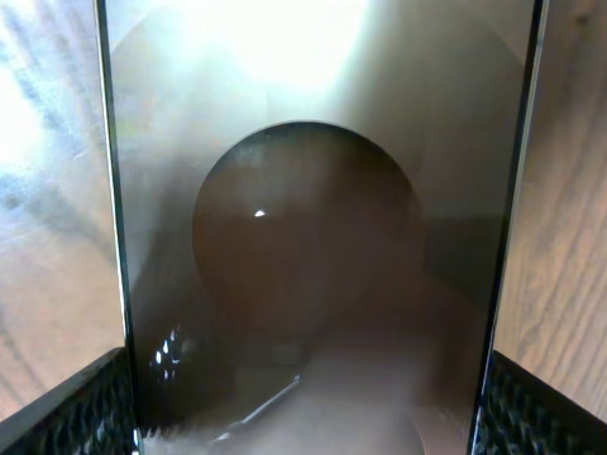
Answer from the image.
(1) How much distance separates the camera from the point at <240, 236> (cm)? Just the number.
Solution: 9.0
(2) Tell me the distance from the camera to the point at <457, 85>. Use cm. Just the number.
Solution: 8.0
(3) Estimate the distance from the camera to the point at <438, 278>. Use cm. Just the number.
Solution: 9.0
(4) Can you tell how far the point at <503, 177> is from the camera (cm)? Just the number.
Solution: 8.3
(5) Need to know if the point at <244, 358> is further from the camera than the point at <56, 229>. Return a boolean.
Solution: False
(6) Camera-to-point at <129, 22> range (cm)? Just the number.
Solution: 8.1
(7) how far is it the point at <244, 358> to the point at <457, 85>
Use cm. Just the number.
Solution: 7.5
